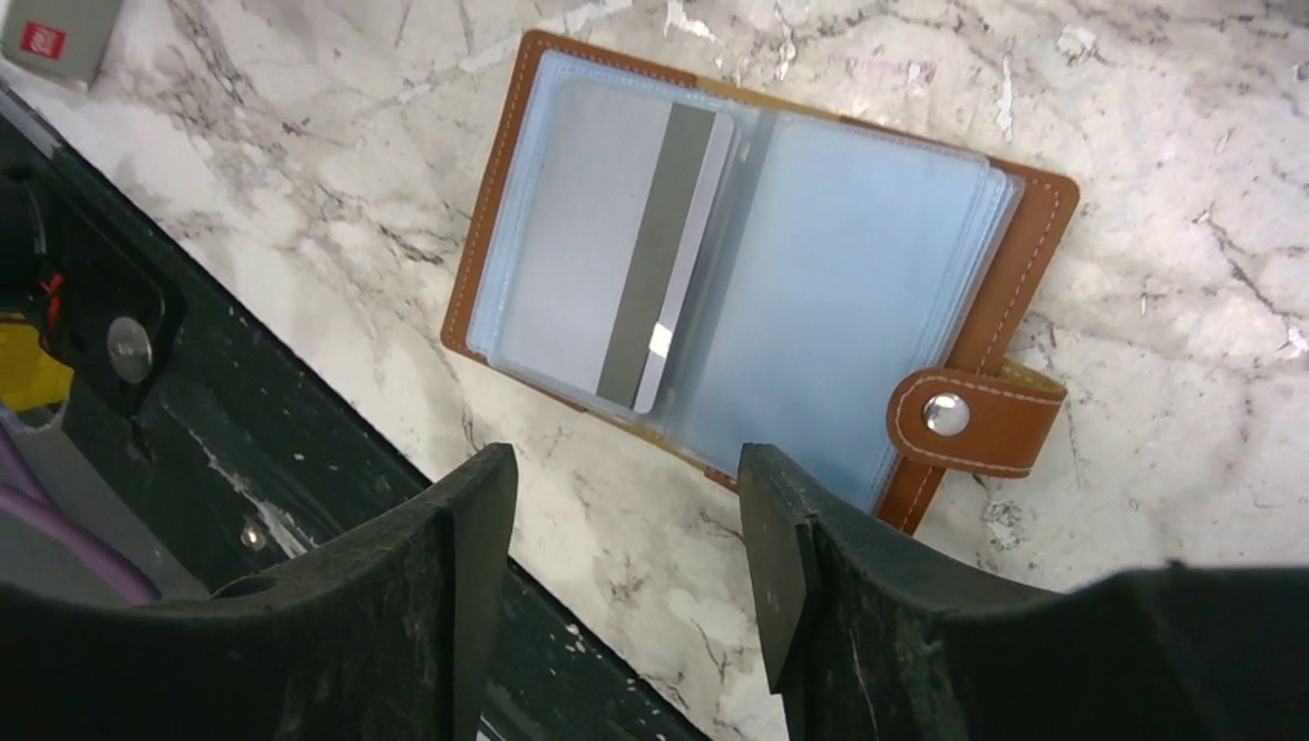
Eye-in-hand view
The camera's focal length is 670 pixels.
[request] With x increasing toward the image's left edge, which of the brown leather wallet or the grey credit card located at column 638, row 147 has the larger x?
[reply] The grey credit card
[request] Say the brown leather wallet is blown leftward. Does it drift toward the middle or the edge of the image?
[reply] The middle
